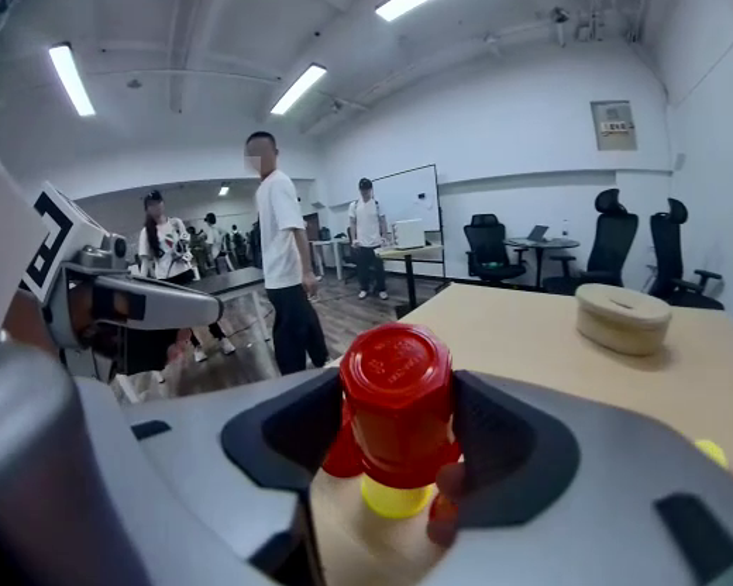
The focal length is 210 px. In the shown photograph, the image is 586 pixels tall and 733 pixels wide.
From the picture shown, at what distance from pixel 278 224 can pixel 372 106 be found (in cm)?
338.8

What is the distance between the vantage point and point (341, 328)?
2.227 m

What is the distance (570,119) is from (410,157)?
2.165m

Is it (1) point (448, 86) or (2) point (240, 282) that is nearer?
(2) point (240, 282)

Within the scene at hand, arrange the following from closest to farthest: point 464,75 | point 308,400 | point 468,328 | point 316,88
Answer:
1. point 308,400
2. point 468,328
3. point 464,75
4. point 316,88

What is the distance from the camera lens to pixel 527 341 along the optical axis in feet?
1.202

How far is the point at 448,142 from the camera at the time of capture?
2.253 metres

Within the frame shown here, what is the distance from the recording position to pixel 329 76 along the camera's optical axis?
7.213 feet

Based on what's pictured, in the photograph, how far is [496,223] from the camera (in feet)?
7.136

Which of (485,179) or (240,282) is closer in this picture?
(240,282)

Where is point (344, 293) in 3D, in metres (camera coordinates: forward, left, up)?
(3.304, 0.338, -0.013)

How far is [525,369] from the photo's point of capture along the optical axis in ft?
0.988

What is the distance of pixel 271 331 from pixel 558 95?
4127 mm

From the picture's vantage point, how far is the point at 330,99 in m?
2.821

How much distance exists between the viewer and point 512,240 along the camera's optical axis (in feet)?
6.430

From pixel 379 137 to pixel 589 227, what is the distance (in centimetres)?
331.5

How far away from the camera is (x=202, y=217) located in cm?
373.5

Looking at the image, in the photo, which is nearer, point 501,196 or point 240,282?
point 240,282

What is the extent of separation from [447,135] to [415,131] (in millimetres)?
550

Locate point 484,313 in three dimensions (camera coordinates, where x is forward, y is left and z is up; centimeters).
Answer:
(52.2, -31.5, -6.1)

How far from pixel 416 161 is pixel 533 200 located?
5.658ft

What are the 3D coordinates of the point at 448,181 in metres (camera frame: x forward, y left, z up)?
(2.456, -1.080, 1.496)

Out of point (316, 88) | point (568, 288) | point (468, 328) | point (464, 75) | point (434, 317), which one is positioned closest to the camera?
point (468, 328)
